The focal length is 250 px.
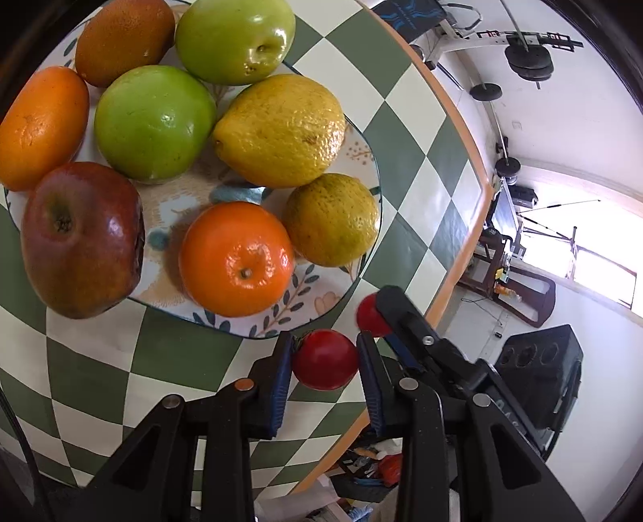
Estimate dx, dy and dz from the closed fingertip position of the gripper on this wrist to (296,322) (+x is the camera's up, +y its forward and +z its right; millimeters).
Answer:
(0, 42, -19)

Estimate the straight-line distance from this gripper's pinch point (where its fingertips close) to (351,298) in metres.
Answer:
0.108

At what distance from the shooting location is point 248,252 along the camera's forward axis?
0.354 feet

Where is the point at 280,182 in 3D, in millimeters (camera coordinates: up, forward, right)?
(43, 110, -20)

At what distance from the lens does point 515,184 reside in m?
2.120

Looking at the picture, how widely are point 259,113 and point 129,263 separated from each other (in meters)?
0.079

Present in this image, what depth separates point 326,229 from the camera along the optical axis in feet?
0.420

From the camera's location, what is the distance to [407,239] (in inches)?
9.91

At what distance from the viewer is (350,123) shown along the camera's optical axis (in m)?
0.141

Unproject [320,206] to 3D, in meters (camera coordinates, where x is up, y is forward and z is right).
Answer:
(0.034, 0.124, -0.002)

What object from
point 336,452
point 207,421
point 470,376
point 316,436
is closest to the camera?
point 207,421

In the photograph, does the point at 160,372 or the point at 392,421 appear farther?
the point at 160,372

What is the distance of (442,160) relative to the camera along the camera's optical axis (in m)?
0.245

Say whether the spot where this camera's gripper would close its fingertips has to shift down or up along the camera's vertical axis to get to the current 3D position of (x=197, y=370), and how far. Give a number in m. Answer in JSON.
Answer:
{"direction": "down", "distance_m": 0.045}

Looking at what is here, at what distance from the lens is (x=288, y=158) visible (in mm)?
97

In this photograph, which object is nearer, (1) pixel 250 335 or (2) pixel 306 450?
(1) pixel 250 335

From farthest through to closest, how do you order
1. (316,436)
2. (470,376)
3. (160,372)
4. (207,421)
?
1. (316,436)
2. (160,372)
3. (470,376)
4. (207,421)

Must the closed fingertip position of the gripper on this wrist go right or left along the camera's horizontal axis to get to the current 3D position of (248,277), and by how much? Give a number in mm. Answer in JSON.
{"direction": "left", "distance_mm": 35}

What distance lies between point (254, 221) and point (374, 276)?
15.8 cm

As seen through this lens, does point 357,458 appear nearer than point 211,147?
No

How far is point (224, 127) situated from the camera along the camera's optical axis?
0.084m

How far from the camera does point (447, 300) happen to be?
1.170 feet

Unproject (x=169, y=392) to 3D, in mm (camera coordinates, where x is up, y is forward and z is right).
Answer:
(-101, 159, -130)

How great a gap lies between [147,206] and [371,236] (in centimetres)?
13.3

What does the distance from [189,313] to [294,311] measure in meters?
0.075

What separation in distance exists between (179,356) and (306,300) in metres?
0.109

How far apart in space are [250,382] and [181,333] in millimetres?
110
